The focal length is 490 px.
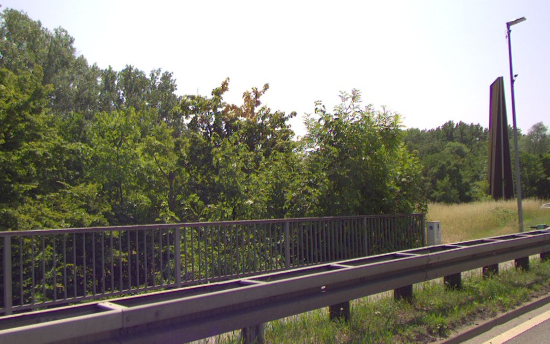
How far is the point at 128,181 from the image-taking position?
13867 millimetres

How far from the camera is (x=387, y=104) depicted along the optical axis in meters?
11.8

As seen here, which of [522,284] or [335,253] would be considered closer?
[522,284]

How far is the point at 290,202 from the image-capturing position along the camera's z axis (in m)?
10.4

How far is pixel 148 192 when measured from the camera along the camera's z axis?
15.3 meters

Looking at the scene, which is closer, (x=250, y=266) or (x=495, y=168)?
(x=250, y=266)

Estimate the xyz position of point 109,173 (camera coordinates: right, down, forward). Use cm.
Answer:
(-458, 3, 1307)

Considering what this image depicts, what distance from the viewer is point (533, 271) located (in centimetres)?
864

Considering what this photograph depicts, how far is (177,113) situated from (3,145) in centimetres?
514

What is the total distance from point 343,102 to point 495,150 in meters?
41.4

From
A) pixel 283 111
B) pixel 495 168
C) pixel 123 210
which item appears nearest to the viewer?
pixel 123 210

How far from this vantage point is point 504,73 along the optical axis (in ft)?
159

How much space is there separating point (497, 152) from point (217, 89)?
40.0 metres

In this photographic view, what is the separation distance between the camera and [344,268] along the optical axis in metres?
9.96

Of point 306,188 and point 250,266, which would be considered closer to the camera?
point 250,266

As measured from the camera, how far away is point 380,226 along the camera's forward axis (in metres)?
11.5

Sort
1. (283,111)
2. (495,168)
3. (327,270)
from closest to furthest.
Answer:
(327,270), (283,111), (495,168)

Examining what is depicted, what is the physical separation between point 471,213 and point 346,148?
67.1 feet

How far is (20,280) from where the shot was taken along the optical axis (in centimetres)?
978

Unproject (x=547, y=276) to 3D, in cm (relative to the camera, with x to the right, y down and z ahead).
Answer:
(404, 153, 813)

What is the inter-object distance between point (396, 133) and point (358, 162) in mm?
1520

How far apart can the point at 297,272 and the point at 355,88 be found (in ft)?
14.3

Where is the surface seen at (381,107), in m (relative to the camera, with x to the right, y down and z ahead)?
(2.37, -1.41, 11.89)
